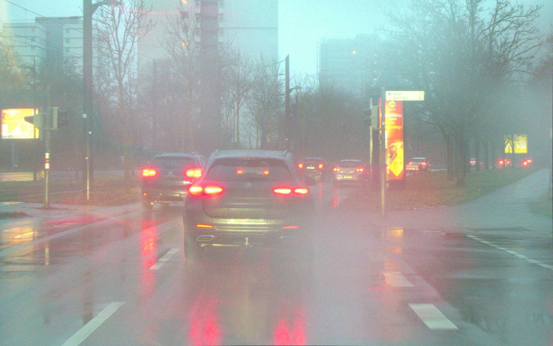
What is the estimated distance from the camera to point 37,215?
2459cm

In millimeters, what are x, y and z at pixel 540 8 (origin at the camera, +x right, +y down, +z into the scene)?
(11439, -6872, 42482)

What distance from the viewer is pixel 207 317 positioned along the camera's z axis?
12945mm

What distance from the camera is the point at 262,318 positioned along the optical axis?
1295 centimetres

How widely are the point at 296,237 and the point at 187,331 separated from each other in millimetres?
1872

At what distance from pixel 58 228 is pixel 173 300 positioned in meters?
15.1

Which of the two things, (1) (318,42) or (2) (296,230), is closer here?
(2) (296,230)

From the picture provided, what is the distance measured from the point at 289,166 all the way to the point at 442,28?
13948 mm

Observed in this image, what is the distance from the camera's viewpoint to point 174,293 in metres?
13.0

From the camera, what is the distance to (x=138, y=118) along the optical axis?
30.9m

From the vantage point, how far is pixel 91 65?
100ft

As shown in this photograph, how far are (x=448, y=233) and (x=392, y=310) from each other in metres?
2.53

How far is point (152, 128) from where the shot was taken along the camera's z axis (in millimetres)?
13035

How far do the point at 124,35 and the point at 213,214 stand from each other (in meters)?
23.5

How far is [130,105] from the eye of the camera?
3568cm

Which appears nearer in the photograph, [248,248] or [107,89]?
[248,248]

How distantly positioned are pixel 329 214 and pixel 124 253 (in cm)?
273

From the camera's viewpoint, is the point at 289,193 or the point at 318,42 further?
the point at 318,42

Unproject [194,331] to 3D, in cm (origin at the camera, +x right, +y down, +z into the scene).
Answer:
(-104, 207, 1272)

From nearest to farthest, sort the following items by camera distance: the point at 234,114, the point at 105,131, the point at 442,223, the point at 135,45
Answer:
1. the point at 234,114
2. the point at 442,223
3. the point at 105,131
4. the point at 135,45

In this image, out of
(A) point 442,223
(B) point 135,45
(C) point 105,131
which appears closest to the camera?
(A) point 442,223

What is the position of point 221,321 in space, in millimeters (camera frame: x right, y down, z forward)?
(-695, 1975, 12955)

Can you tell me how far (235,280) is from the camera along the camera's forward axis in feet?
42.5
